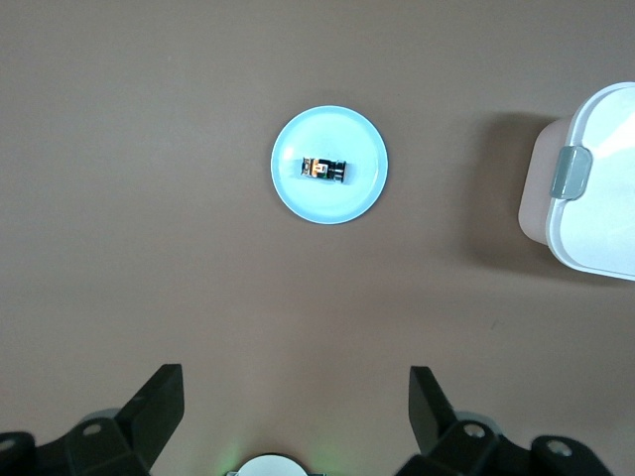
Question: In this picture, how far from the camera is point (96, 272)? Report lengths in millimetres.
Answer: The depth is 662 mm.

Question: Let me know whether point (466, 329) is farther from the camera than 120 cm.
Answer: no

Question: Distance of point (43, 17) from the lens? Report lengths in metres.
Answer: Looks like 0.600 m.

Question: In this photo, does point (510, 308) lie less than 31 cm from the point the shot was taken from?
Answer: no

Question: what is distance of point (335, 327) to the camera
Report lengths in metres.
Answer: It's about 0.671 m away.

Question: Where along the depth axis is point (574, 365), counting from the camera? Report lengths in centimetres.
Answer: 67.7 cm from the camera.

